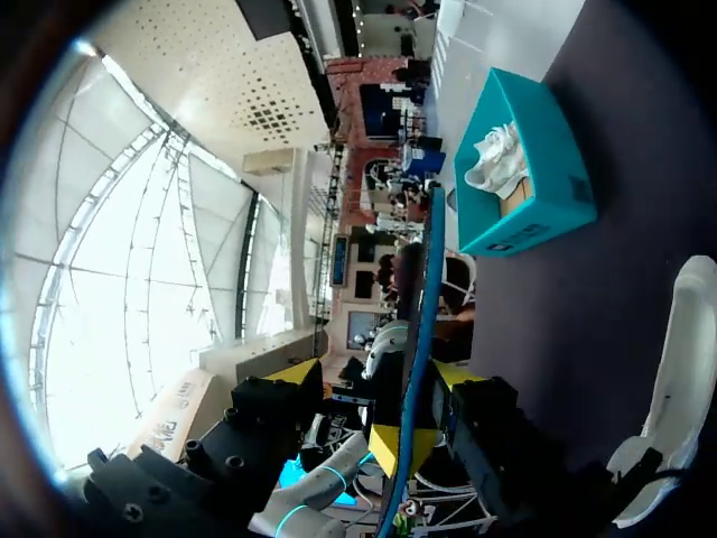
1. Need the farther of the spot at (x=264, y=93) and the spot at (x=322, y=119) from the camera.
spot at (x=322, y=119)
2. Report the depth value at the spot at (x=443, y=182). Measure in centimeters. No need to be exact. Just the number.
423
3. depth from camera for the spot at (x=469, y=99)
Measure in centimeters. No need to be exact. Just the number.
77
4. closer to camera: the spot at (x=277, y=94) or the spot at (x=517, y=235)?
spot at (x=517, y=235)
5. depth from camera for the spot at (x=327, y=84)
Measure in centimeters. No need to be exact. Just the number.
500
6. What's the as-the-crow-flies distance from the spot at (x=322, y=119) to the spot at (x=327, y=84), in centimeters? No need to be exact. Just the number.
118
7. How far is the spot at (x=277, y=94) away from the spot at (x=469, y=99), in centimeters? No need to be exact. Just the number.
676
